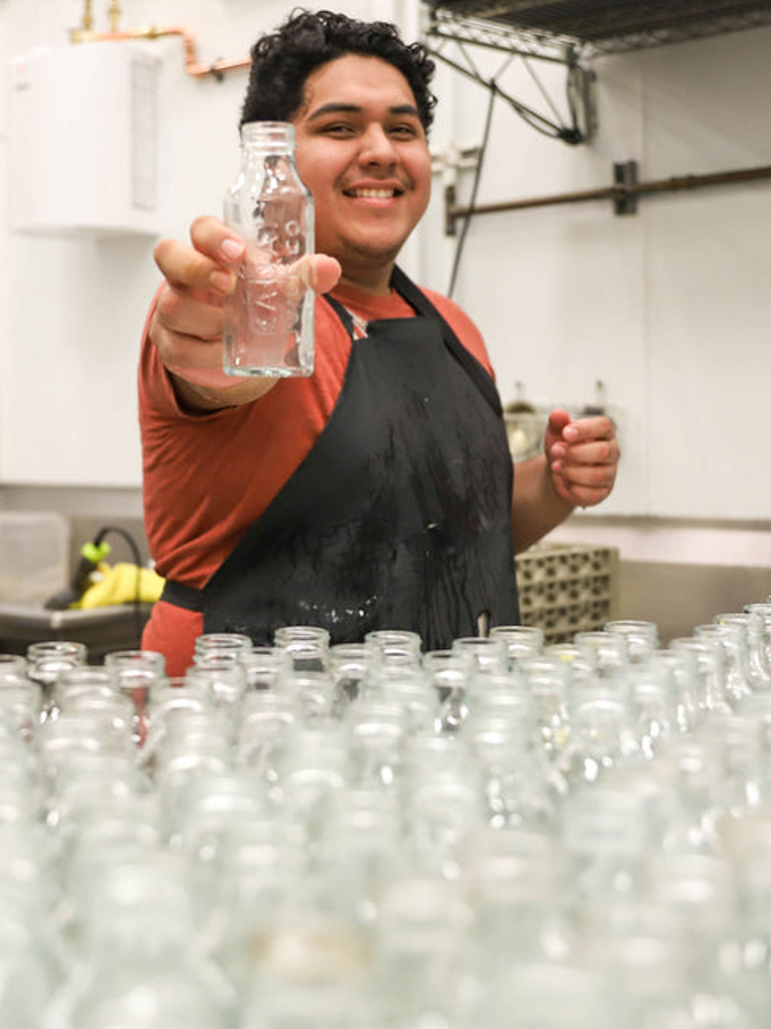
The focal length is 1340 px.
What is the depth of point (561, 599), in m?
2.814
